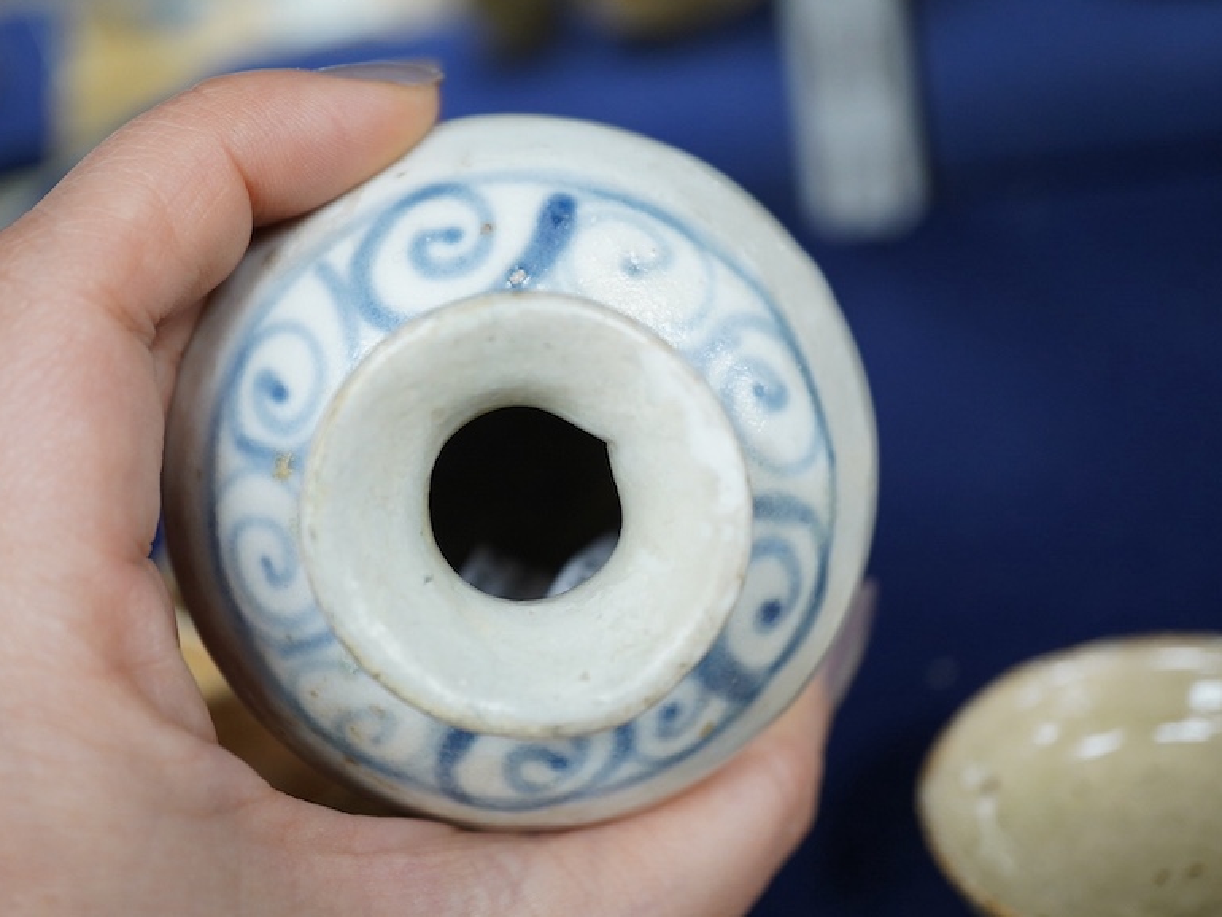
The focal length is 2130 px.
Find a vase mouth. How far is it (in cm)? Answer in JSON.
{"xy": [582, 622], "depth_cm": 21.7}
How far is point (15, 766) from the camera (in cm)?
19.9
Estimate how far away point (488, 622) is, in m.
0.218
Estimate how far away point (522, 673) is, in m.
0.214
